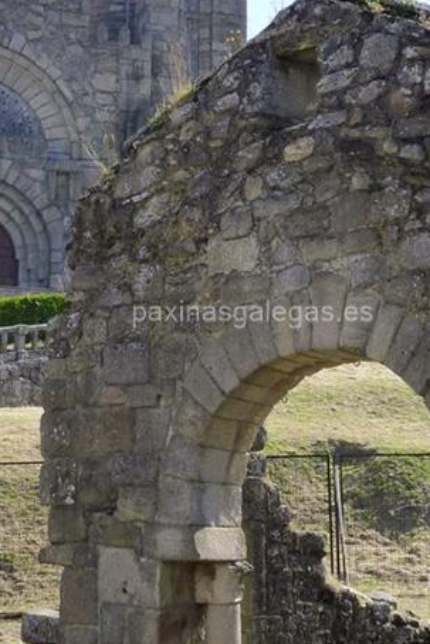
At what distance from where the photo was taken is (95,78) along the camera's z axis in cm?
3588

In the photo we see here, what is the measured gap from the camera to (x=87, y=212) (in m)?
8.76

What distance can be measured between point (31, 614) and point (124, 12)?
3629cm

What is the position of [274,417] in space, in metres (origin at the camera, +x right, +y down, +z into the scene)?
(0.87, 1.39, 18.93)

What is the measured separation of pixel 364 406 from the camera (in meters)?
20.3

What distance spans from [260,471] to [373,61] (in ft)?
10.4

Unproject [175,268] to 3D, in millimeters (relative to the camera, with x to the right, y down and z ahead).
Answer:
(-247, -332, 8126)

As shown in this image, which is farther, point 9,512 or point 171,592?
point 9,512

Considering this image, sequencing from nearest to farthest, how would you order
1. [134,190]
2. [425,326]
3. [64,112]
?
1. [425,326]
2. [134,190]
3. [64,112]

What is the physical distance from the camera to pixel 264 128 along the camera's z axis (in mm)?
7815

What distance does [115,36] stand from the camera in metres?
38.2

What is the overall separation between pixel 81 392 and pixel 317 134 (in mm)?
2325

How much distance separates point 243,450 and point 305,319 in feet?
3.61

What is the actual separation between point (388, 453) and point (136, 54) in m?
22.9

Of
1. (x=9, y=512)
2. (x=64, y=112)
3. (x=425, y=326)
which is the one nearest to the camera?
(x=425, y=326)

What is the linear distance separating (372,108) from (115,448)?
104 inches

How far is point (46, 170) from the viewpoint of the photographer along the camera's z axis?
35.0 m

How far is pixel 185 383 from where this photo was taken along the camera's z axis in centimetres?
784

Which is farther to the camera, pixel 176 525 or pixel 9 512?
pixel 9 512

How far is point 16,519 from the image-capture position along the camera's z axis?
1426cm

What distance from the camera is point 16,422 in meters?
18.4

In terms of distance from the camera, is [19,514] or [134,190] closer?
[134,190]

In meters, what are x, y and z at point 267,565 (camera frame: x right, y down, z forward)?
(0.36, 1.66, 8.90)
